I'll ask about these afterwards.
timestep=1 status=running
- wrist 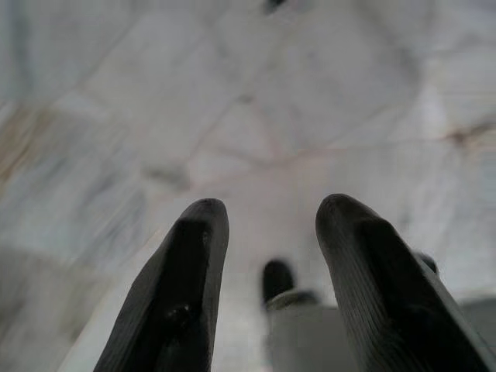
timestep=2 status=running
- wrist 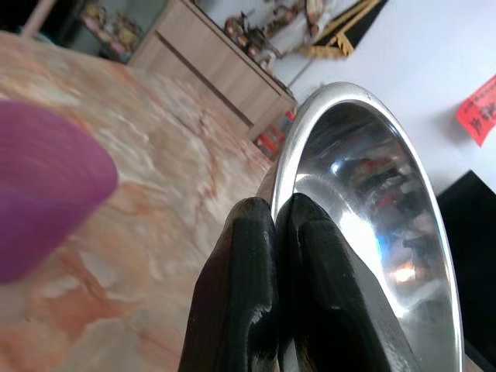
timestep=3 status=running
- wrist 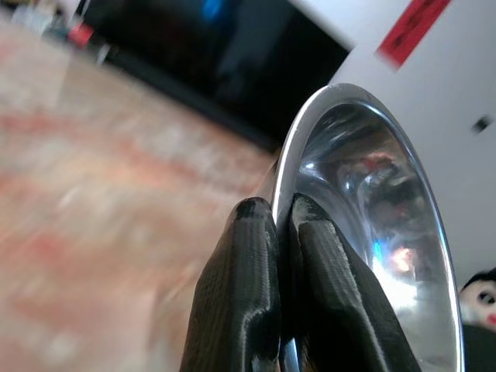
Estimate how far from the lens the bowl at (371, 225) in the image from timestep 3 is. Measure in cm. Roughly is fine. 19 centimeters
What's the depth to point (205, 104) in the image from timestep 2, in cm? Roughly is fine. 86 centimeters
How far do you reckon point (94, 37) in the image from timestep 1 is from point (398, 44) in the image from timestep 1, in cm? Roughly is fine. 78 centimeters
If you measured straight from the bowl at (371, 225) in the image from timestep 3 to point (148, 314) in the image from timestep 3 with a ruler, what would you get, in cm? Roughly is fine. 17 centimeters
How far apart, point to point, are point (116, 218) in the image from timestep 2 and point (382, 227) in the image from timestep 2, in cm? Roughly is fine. 22 centimeters
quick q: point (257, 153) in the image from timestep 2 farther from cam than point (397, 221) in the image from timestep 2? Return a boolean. true
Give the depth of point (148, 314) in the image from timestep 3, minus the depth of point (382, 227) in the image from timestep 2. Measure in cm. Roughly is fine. 4 centimeters
